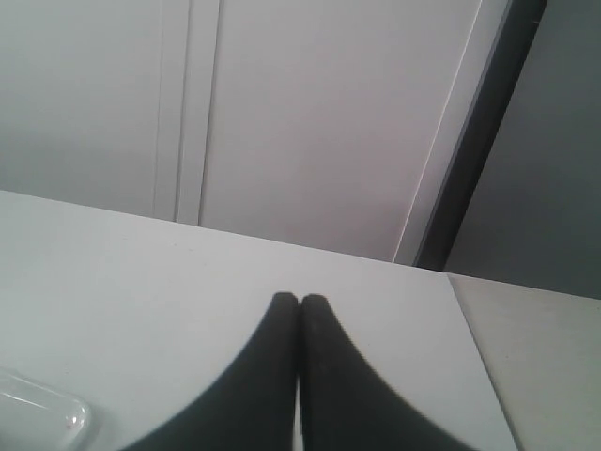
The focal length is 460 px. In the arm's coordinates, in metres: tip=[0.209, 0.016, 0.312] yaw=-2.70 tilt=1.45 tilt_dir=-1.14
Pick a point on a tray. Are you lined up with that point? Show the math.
Tray: pixel (56, 418)
Where the gripper would land if lowered straight down: below the picture
Offset right in the picture ≈ -0.177 m
Offset up in the picture ≈ 0.199 m
Picture right, in the arm's axes = (cos(yaw), sin(yaw)) = (cos(-2.70), sin(-2.70)) = (-0.904, -0.427)
Picture up, in the arm's axes = (-sin(yaw), cos(yaw)) = (0.427, -0.904)
Move = offset right × picture right + offset up × picture up = -0.177 × (-0.904, -0.427) + 0.199 × (0.427, -0.904) = (0.245, -0.104) m
New position = tip + move = (0.209, 0.016) + (0.245, -0.104) = (0.454, -0.088) m
Length of the move = √(0.245² + (-0.104)²) = 0.266 m
Lined up (within 0.02 m)? 0.266 ≥ 0.02, so no
